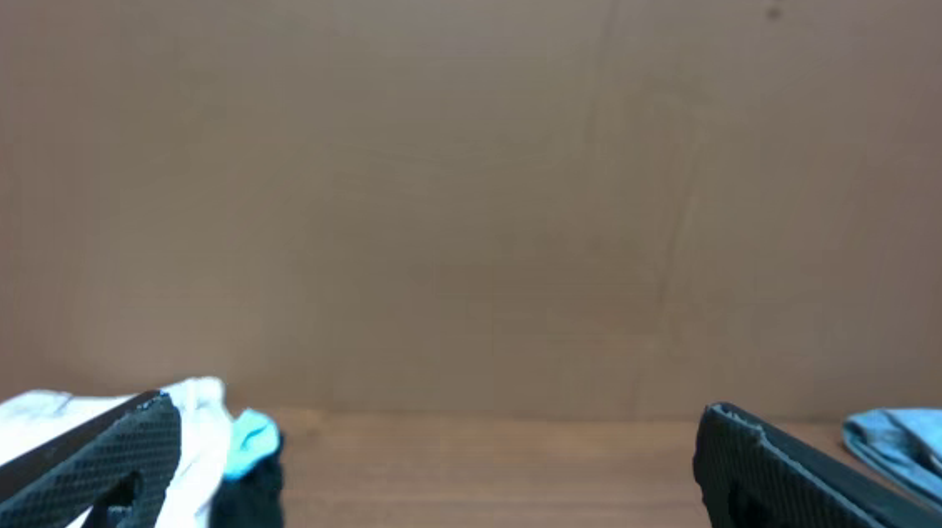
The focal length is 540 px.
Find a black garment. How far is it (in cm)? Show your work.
Location: (245, 505)
Endpoints: (222, 483), (282, 483)
Apparent span = 282 - 222 = 60 px
Actual span ~ 5.5 cm
Distance = focal length * actual span / apparent span = 540 * 5.5 / 60 = 49.5 cm
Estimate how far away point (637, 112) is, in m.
0.607
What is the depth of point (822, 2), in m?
0.594
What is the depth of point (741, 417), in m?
0.084
